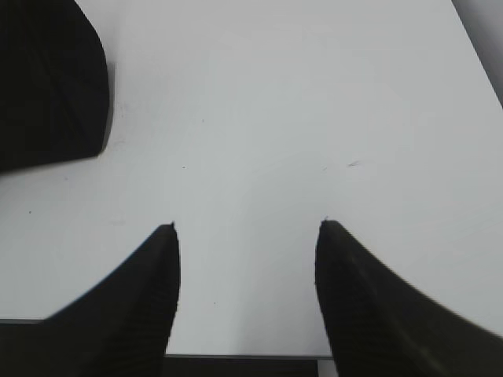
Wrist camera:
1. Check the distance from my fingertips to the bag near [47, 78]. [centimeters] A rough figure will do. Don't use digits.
thirty centimetres
